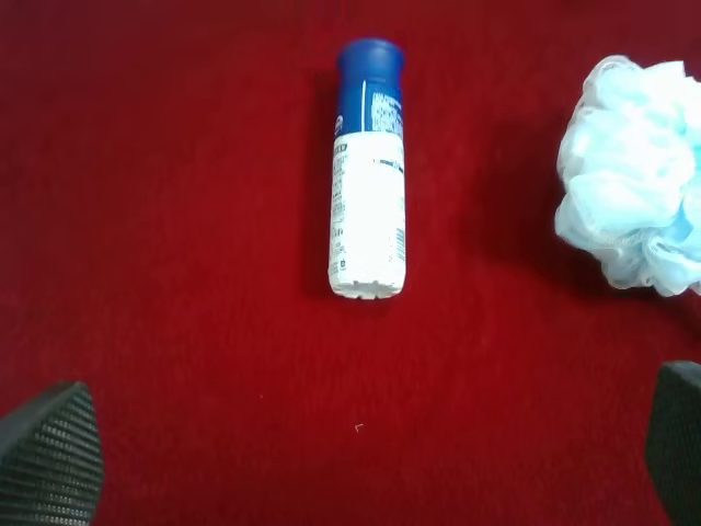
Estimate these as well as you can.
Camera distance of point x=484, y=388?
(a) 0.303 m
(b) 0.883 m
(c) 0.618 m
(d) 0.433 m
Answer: (d) 0.433 m
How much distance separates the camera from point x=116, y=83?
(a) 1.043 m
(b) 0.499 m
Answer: (b) 0.499 m
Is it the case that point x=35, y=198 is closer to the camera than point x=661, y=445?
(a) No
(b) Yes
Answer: (a) No
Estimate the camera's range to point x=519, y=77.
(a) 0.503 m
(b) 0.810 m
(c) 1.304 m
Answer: (a) 0.503 m
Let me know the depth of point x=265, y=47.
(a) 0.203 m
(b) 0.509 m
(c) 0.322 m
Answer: (b) 0.509 m
